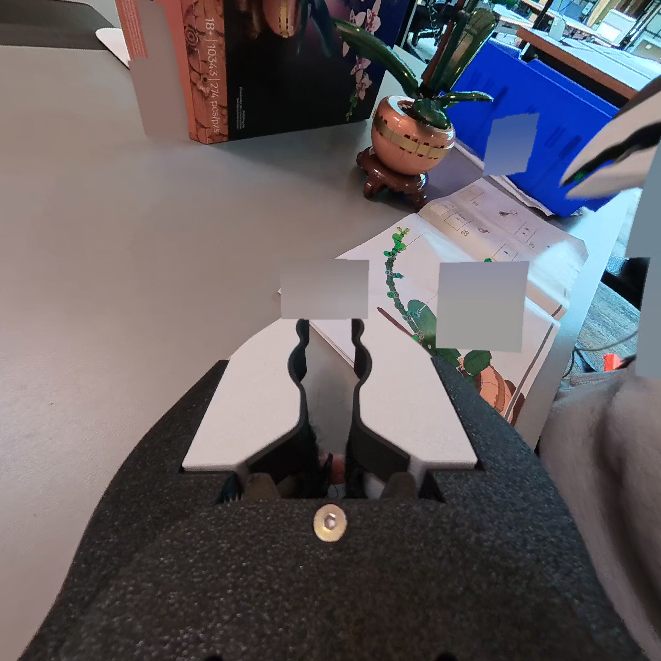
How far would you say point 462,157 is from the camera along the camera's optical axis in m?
0.43

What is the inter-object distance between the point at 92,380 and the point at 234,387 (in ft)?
0.34

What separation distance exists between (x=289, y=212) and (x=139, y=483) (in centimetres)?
23.2

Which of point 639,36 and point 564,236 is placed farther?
point 639,36

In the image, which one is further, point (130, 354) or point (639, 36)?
point (639, 36)

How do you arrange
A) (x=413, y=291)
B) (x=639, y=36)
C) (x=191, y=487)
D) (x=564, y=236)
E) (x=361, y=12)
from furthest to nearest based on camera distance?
(x=639, y=36), (x=564, y=236), (x=361, y=12), (x=413, y=291), (x=191, y=487)

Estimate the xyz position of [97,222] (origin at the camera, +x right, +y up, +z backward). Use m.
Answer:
(-0.155, 0.072, -0.185)

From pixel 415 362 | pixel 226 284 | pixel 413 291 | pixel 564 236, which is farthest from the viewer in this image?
pixel 564 236

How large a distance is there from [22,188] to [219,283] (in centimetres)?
14.3

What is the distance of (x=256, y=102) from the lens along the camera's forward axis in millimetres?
270

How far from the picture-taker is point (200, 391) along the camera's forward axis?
83mm

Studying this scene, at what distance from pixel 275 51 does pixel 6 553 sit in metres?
0.37

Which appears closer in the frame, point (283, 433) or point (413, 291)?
point (283, 433)

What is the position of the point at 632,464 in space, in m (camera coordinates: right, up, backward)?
(0.175, -0.077, -0.160)

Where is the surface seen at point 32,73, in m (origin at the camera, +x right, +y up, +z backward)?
(-0.268, 0.231, -0.250)

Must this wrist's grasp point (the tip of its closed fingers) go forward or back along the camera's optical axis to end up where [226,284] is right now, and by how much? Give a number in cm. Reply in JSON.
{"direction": "forward", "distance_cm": 4.3}

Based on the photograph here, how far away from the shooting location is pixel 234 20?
8.42 inches

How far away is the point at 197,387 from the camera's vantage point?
8.4cm

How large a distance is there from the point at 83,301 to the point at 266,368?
0.14 meters

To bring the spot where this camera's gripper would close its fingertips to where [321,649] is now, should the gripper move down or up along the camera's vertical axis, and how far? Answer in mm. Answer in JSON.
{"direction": "down", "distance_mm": 52}

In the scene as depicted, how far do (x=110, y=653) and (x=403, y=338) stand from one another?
0.10 meters

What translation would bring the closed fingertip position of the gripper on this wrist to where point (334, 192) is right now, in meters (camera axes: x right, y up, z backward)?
(0.004, 0.131, -0.137)

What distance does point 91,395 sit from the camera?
133 millimetres

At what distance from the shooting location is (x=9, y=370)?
0.13 m

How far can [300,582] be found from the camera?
0.04 metres

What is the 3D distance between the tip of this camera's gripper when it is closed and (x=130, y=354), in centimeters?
10.9

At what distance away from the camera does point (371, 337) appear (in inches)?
4.10
